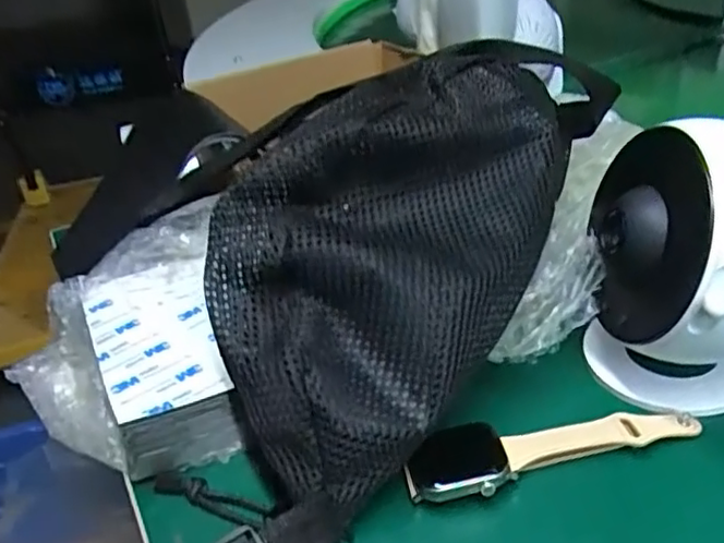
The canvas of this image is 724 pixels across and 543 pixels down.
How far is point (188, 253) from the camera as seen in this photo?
396 mm

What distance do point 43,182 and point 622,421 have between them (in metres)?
1.98

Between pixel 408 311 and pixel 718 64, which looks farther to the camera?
pixel 718 64

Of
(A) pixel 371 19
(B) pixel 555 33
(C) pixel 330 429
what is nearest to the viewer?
(C) pixel 330 429

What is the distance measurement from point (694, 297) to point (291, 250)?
160 mm

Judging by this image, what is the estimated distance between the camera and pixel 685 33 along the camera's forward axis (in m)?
0.87

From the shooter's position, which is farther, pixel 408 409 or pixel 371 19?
pixel 371 19

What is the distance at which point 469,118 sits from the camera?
337 millimetres

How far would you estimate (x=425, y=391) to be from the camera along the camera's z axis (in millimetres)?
276

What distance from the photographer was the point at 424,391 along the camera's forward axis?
27.6cm

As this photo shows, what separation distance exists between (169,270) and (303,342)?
0.15 m

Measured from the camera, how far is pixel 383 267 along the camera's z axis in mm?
287

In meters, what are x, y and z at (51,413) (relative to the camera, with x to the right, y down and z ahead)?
(-0.152, 0.070, 0.342)

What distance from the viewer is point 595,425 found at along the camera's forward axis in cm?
29.8

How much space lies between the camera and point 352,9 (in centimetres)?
137.3

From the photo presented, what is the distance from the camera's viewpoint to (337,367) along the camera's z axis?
0.902 ft

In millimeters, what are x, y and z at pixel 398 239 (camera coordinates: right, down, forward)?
(16, -14, 298)

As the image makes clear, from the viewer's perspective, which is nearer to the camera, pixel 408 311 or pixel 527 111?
pixel 408 311

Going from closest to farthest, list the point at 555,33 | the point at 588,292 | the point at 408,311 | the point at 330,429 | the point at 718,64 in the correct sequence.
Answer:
the point at 330,429, the point at 408,311, the point at 588,292, the point at 555,33, the point at 718,64

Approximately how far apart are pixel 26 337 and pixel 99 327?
1.39 meters

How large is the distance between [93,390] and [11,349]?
4.158 feet

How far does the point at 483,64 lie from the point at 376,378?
186mm

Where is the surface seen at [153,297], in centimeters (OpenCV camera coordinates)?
(-11.3, 1.4, 37.3)
